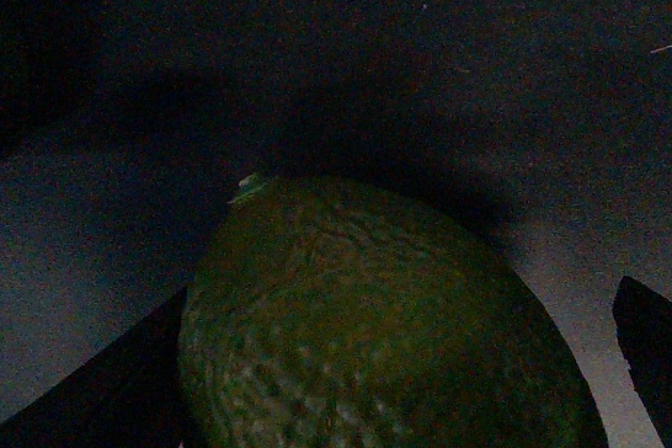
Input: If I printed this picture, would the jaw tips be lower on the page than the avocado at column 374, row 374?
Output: No.
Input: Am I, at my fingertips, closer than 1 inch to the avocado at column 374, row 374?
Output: No.
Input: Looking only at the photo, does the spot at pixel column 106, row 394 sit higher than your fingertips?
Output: No.
